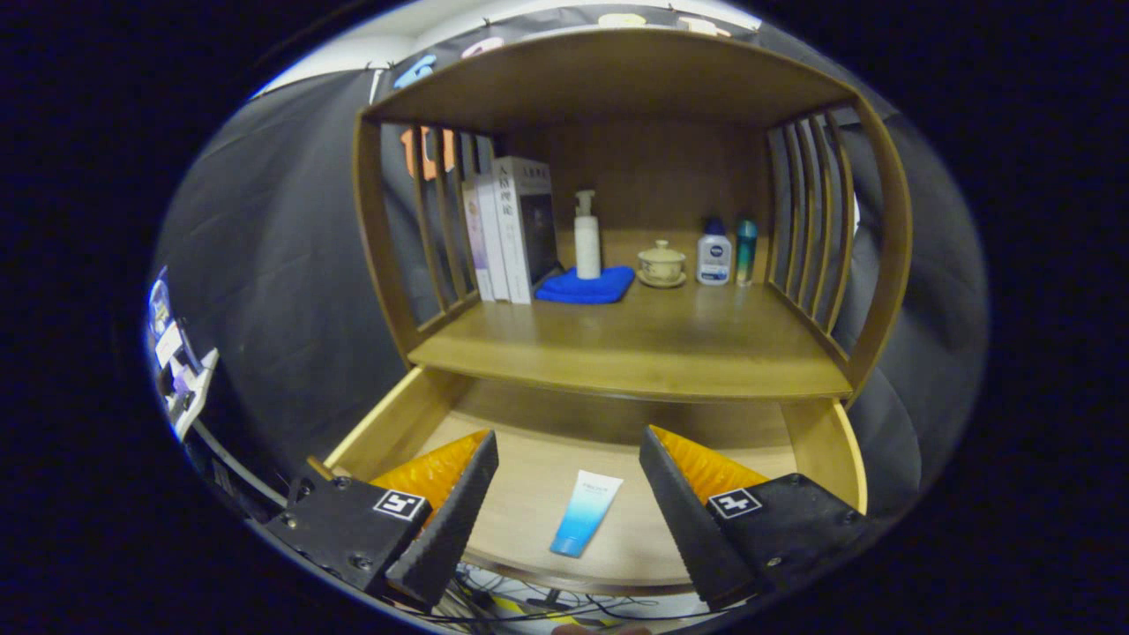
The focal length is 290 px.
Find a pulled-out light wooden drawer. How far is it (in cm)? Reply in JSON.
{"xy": [401, 414], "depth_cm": 28.9}
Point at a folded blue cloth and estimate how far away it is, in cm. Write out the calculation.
Pixel: (586, 285)
Edges: (539, 287), (629, 284)
Span in pixels = √((629 - 539)² + (287 - 284)²) = 90 px
Real span ≈ 15.0 cm
Distance = focal length × real span / span in pixels = 290 × 15.0 / 90 = 48.3 cm
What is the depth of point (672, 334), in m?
0.335
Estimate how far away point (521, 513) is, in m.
0.230
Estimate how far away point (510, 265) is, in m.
0.435
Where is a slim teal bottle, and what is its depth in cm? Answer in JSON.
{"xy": [746, 252], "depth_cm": 42.9}
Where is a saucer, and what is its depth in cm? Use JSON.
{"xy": [662, 285], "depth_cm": 47.3}
